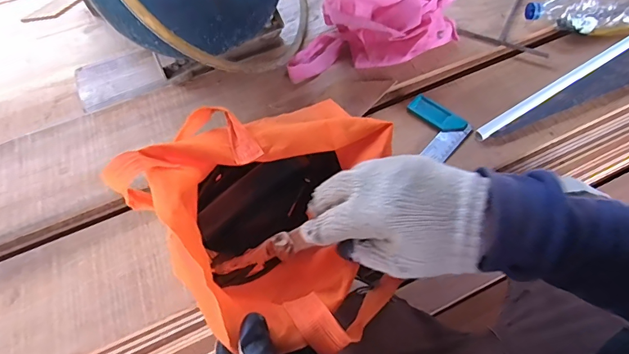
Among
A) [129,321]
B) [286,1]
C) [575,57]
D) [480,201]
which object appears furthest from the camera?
[286,1]

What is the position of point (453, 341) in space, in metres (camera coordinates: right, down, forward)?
(0.168, 0.195, 0.486)

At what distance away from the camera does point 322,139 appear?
1.441ft

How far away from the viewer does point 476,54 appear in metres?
0.741

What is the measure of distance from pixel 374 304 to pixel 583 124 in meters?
0.515

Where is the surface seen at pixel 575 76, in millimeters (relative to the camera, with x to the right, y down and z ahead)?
(470, -180, 683)

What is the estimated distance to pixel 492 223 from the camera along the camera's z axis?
0.289m

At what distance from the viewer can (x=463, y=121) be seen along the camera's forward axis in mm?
659

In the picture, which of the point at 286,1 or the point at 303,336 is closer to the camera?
the point at 303,336

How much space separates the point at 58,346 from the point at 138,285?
0.110 meters

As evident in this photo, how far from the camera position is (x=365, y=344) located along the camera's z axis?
1.557 feet

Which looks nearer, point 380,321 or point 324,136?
point 324,136

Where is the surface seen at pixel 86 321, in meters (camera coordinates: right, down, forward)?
(-0.291, 0.186, 0.588)

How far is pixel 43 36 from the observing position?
39.78 inches

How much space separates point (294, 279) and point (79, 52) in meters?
0.771

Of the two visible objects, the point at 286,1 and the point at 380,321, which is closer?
the point at 380,321

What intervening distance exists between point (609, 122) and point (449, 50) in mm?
324

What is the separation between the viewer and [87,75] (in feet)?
2.702

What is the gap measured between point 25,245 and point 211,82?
37.4 cm

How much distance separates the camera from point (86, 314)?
1.945 feet

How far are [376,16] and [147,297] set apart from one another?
1.818ft

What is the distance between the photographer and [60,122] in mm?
775

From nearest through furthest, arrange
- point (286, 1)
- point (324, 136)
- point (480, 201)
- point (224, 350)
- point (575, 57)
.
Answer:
point (480, 201), point (224, 350), point (324, 136), point (575, 57), point (286, 1)
